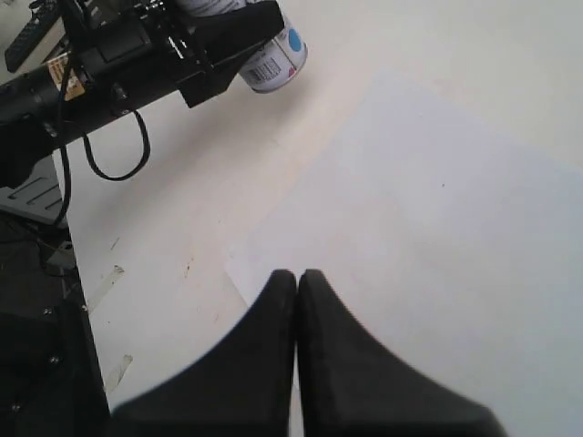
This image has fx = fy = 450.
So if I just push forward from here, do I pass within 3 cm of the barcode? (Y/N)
N
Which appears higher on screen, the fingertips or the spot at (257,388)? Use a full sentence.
The fingertips are higher in the 2D image.
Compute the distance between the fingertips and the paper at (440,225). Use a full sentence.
The straight-line distance between the gripper tips and the paper is 22.4 cm.
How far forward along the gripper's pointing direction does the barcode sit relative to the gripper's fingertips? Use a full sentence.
The barcode lies ahead of the gripper tips, along the gripper axis, by 30.4 cm.
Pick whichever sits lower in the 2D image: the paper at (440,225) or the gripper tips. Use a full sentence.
The gripper tips are lower in the 2D image.
